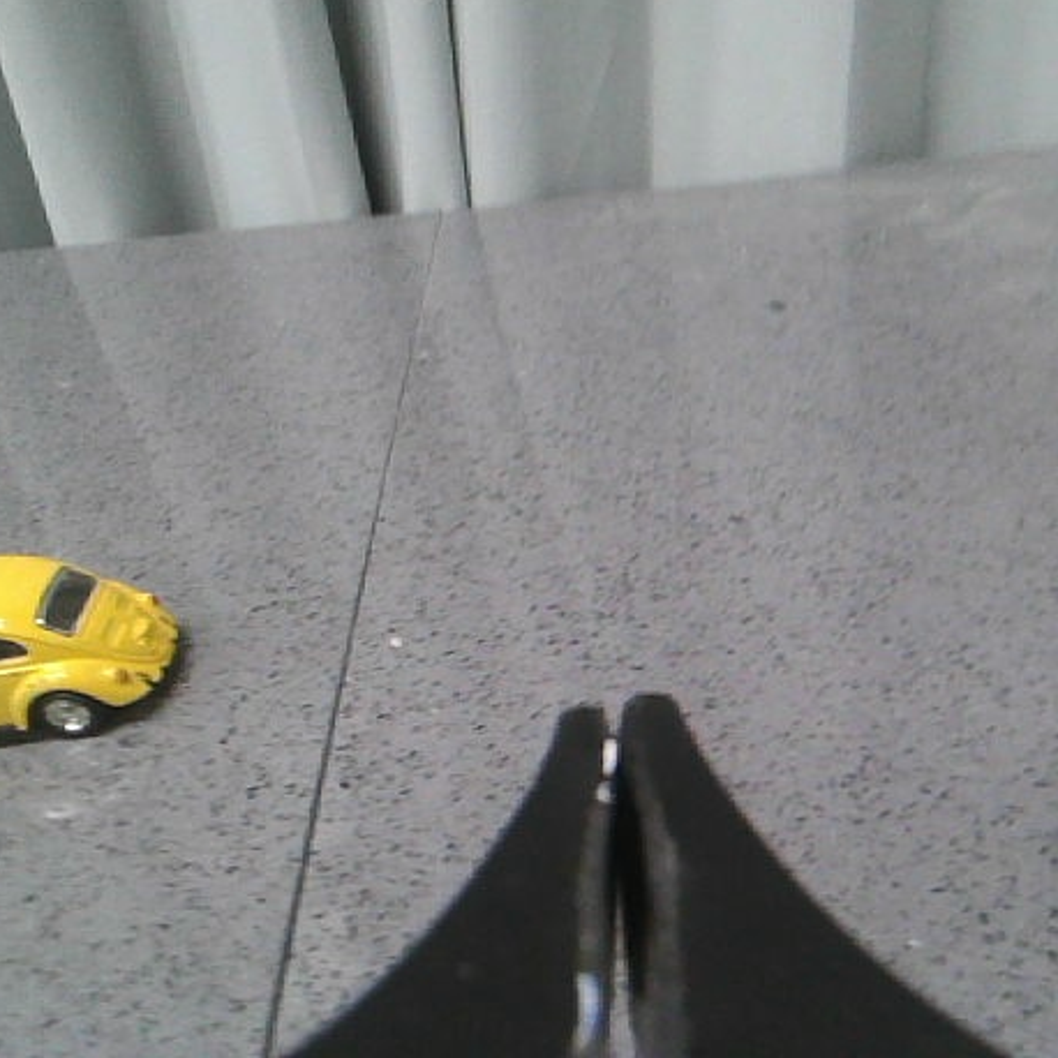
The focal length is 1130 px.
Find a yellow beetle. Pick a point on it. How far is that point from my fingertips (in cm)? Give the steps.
Where the fingertips would meet: at (638, 789), depth ≈ 11.7 cm
Yellow beetle: at (28, 643), depth ≈ 30.7 cm
Forward = object depth - fingertip depth = 30.7 - 11.7 = 19.0 cm
Right of the fingertips ≈ -15.8 cm
Down from the fingertips ≈ 1.3 cm
Total distance = sqrt(forward^2 + right^2 + down^2) = sqrt(19.0^2 + (-15.8)^2 + 1.3^2) = 24.7 cm
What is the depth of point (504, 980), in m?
0.07
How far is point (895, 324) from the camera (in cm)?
48.9
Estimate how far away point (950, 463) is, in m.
0.39
